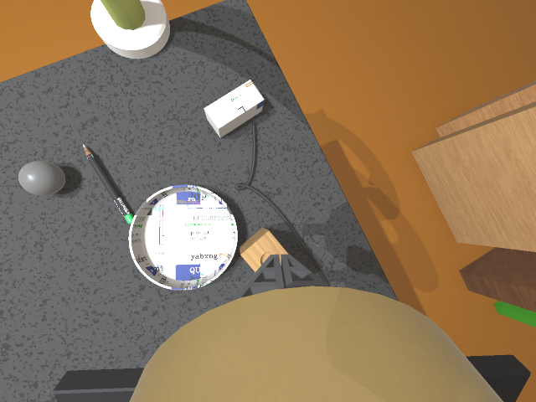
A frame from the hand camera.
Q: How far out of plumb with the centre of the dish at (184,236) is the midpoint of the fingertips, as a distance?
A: 8.4 centimeters
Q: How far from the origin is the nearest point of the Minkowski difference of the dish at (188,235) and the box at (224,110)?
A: 7.3 centimeters
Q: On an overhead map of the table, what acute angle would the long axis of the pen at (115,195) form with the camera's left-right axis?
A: 58°
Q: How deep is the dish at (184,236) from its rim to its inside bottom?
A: 1.9 centimeters
